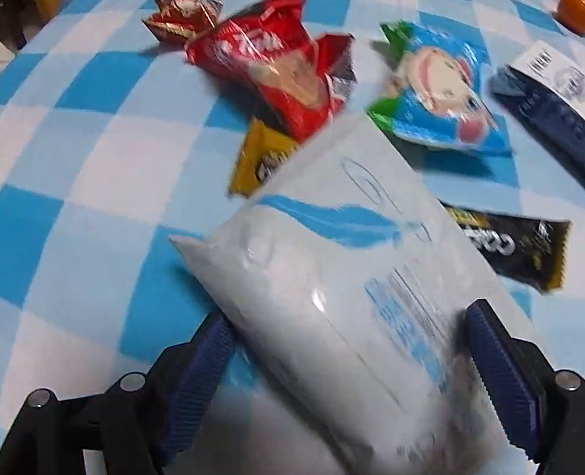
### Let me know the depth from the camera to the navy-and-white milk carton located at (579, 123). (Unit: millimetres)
150 millimetres

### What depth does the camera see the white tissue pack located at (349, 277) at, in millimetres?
105 millimetres

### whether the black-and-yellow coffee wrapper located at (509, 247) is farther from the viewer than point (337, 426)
yes

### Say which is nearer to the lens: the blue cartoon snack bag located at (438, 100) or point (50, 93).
the blue cartoon snack bag located at (438, 100)

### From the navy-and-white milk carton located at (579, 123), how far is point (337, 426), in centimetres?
19.9 centimetres

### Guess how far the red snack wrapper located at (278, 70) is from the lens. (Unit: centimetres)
15.1 centimetres

